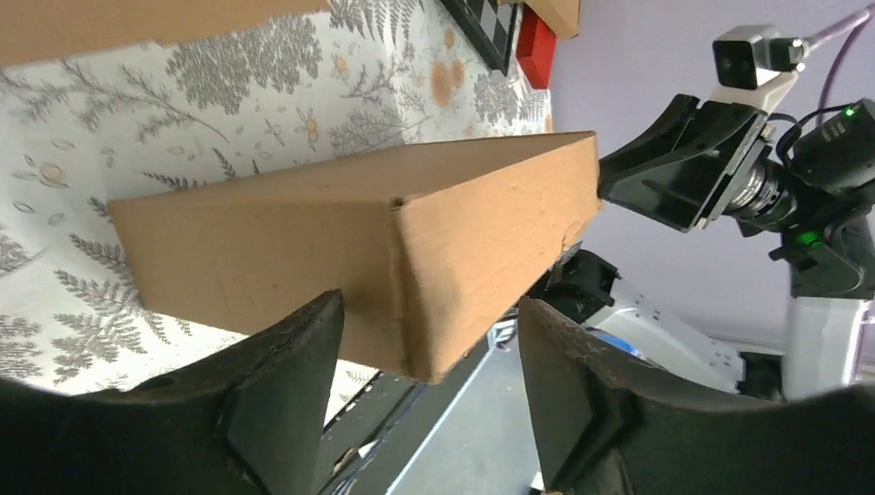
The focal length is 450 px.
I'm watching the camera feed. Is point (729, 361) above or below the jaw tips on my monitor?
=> below
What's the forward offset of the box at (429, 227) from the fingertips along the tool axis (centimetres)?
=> 1.6 centimetres
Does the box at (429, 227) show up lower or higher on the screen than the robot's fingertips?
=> higher
